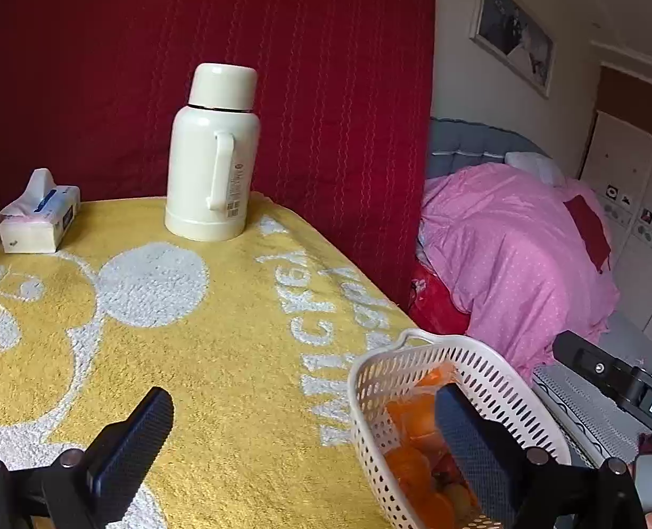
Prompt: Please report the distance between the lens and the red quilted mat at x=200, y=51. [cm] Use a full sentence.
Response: The estimated depth of the red quilted mat at x=200, y=51 from the camera is 75.5 cm.

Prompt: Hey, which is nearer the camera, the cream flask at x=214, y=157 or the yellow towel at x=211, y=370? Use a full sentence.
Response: Between the cream flask at x=214, y=157 and the yellow towel at x=211, y=370, the one that comes first in depth is the yellow towel.

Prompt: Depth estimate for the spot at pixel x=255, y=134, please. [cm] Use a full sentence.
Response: The z-distance from the camera to the spot at pixel x=255, y=134 is 42.0 cm.

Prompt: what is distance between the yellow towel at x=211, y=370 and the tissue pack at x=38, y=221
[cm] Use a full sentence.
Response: The distance of the yellow towel at x=211, y=370 from the tissue pack at x=38, y=221 is about 30.8 cm.

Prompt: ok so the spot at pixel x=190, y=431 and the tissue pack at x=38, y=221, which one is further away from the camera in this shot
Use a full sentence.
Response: Checking the spot at pixel x=190, y=431 against the tissue pack at x=38, y=221, the farther from the camera turns out to be the tissue pack at x=38, y=221.

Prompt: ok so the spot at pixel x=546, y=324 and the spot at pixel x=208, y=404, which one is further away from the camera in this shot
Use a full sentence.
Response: Of the spot at pixel x=546, y=324 and the spot at pixel x=208, y=404, the one farther from the camera is the spot at pixel x=546, y=324.

